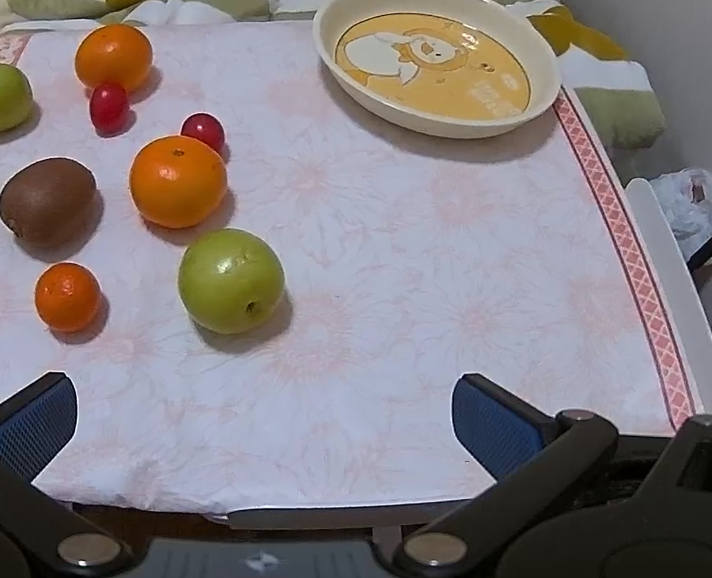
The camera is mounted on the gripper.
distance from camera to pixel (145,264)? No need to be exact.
328 millimeters
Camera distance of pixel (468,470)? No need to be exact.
288 millimeters
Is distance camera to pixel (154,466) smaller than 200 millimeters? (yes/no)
No
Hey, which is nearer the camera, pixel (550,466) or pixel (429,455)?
Pixel (550,466)
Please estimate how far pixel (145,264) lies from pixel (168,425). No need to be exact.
101 millimeters
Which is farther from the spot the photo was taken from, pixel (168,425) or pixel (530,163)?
Pixel (530,163)
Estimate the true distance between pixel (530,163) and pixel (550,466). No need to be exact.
369 millimeters
